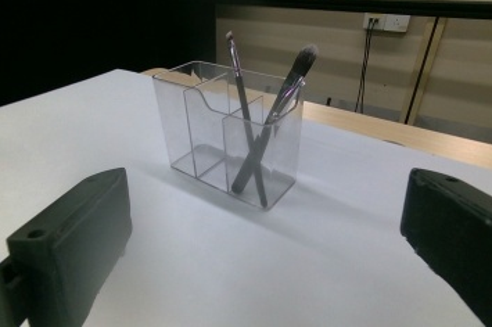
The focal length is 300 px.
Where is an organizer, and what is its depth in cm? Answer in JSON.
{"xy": [218, 143], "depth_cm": 25.6}
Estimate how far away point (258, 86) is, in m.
0.276
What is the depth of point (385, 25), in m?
1.218
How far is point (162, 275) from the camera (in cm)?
21.6
